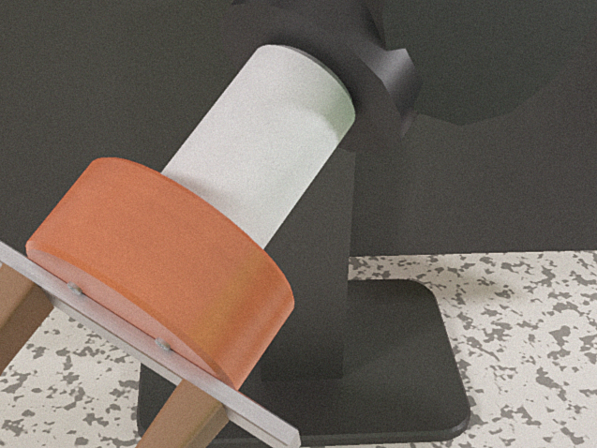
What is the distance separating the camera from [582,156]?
0.646 m

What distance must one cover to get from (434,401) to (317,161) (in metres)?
0.377

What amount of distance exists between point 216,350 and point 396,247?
0.389 m

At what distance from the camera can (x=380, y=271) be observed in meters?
0.821

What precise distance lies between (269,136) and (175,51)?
27.7 cm

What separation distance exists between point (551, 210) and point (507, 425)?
0.145 m

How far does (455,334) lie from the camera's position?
0.756 meters

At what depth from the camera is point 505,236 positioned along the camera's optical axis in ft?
2.214

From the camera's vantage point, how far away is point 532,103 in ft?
2.043

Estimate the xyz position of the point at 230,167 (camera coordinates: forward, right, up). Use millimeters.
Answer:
(320, -21, 18)

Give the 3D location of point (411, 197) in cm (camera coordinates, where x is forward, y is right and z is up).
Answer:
(65.2, 7.2, 1.7)

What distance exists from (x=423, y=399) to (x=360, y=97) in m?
0.378

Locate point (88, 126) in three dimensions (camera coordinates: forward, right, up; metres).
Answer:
(0.607, -0.125, 0.058)

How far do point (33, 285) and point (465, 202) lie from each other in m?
0.392

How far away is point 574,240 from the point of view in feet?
2.234

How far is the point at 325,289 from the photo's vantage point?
2.145ft

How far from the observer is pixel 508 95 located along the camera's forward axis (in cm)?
36.7

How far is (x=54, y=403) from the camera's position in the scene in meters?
0.684
